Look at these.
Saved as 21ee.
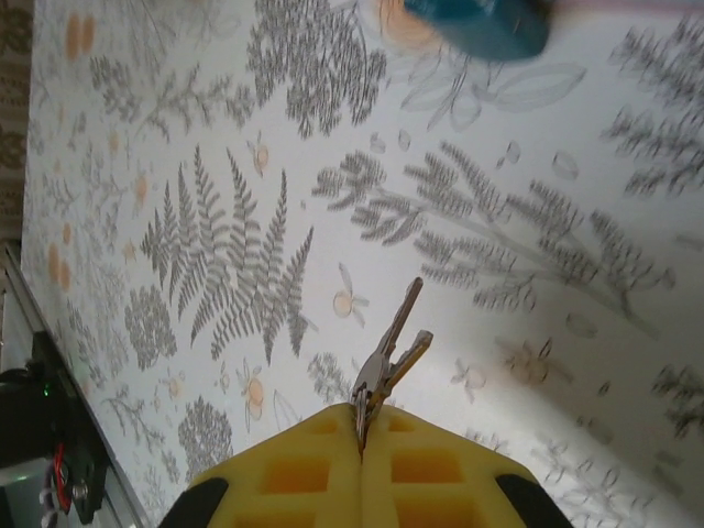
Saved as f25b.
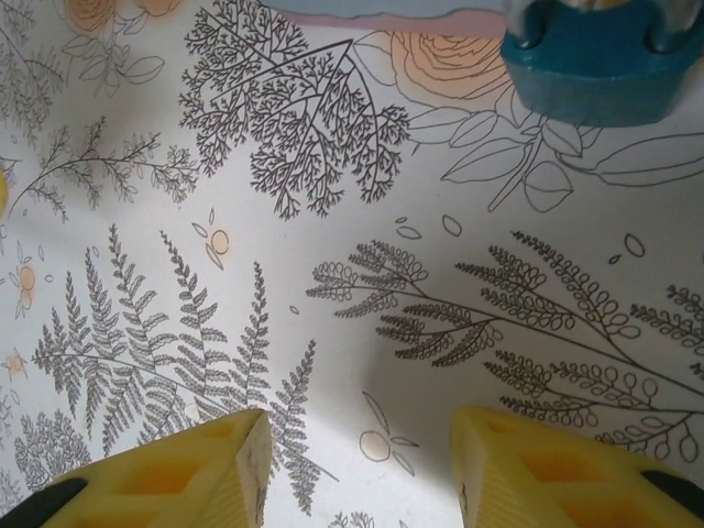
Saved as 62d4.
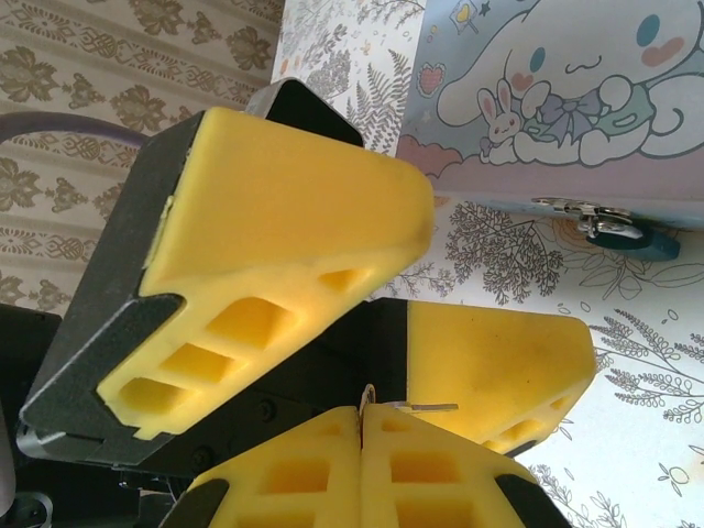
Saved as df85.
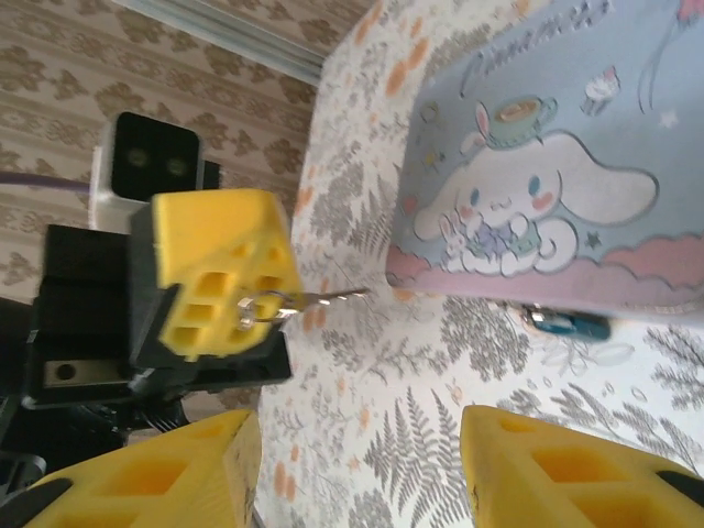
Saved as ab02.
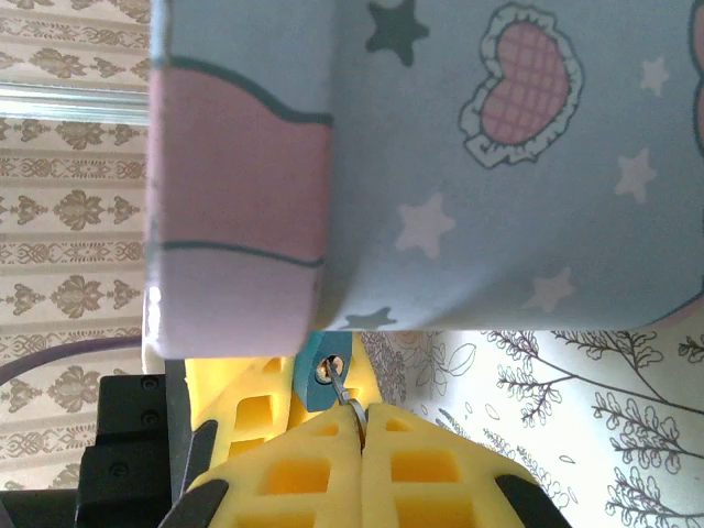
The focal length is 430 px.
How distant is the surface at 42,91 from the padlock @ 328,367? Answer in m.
0.816
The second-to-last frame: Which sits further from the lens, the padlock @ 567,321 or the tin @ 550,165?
padlock
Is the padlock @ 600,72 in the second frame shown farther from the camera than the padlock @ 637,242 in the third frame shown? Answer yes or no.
No
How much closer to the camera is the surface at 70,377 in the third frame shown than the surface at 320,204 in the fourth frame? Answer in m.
0.542
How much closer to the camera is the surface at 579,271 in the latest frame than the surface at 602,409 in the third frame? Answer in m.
0.119
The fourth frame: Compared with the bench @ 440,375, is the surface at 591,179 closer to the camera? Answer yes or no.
Yes
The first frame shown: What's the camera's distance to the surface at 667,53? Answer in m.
0.086
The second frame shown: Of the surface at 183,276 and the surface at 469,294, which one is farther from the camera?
surface at 183,276
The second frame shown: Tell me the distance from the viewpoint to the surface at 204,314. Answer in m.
0.136
